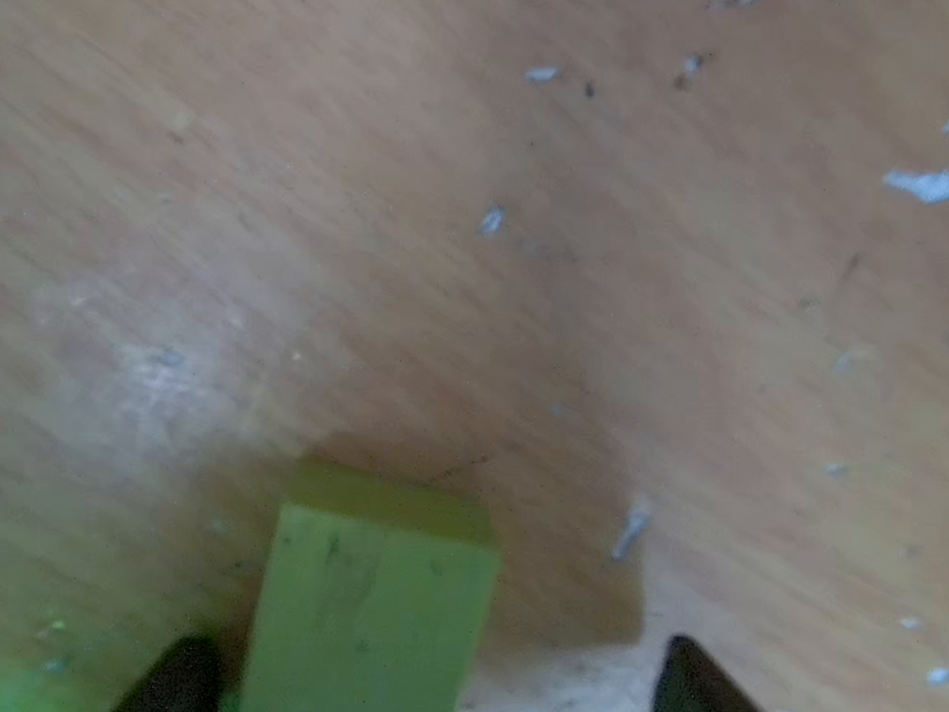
In the camera picture, the jaws need to travel toward the green block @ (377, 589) by going up.
Measured left/right from the fingertips, the green block sits 0.2 inches to the left.
